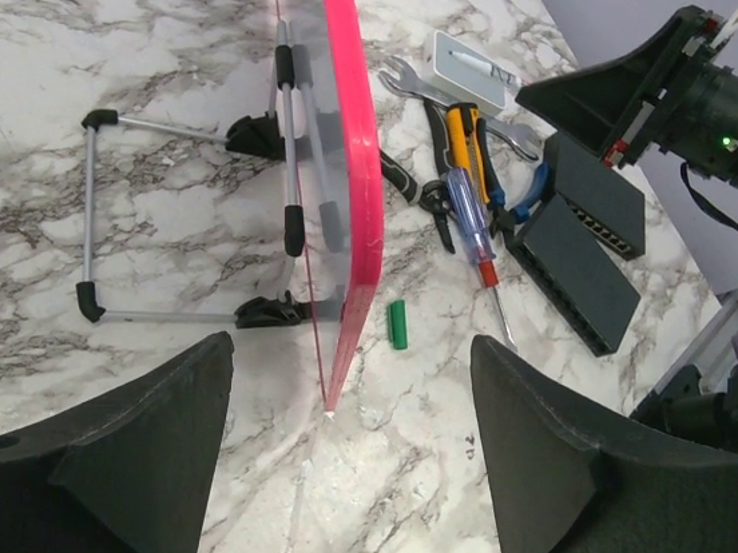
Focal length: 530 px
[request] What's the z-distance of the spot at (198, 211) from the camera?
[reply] It's roughly 38.9 cm from the lens.
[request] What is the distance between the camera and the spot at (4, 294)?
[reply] It's roughly 31.0 cm from the lens.
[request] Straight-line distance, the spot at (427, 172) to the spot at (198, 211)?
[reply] ~23.7 cm
